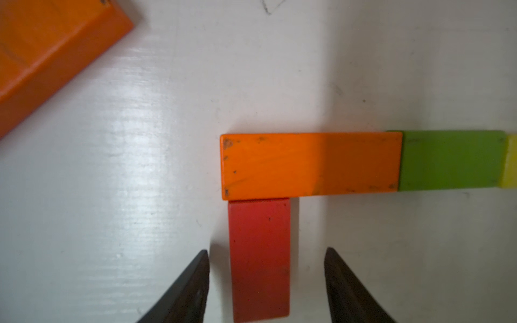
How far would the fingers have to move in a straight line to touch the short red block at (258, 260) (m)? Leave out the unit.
0.008
